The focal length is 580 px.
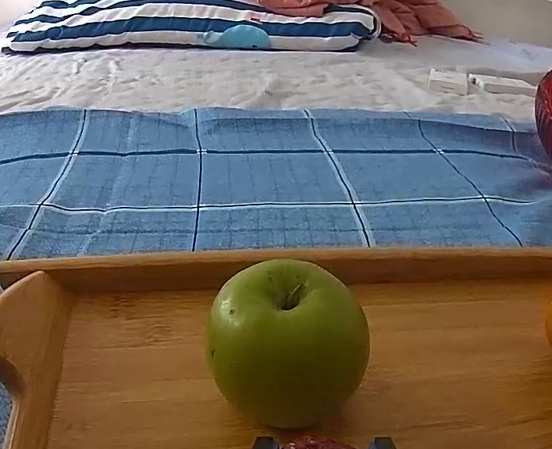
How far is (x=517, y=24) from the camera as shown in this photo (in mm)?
1654

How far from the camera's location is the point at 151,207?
0.39 metres

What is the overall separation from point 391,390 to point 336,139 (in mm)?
342

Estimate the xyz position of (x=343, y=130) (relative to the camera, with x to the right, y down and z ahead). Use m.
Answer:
(0.064, -0.092, 0.561)

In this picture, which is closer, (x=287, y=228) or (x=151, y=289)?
(x=151, y=289)

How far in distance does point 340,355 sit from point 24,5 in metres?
1.59

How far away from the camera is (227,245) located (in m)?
0.36

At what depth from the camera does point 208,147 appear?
506mm

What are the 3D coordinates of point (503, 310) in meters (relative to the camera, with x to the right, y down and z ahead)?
(0.122, 0.044, 0.294)

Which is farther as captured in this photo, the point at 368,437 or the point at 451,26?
the point at 451,26

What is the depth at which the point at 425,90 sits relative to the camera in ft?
2.62

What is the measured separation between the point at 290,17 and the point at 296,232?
76.7 cm

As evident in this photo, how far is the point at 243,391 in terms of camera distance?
196mm

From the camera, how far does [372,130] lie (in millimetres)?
565

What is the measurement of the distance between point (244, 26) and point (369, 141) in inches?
22.16

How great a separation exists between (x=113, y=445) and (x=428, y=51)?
3.652 feet

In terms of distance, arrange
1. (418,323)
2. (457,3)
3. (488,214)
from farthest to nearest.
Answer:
(457,3) → (488,214) → (418,323)

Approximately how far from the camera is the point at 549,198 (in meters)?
0.46

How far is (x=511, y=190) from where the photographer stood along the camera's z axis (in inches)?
18.40

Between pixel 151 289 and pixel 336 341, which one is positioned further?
pixel 151 289

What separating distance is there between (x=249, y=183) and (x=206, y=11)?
0.70m

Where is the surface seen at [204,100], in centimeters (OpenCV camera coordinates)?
(-8.7, -15.1, 69.3)

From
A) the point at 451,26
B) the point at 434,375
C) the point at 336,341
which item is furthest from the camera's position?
the point at 451,26
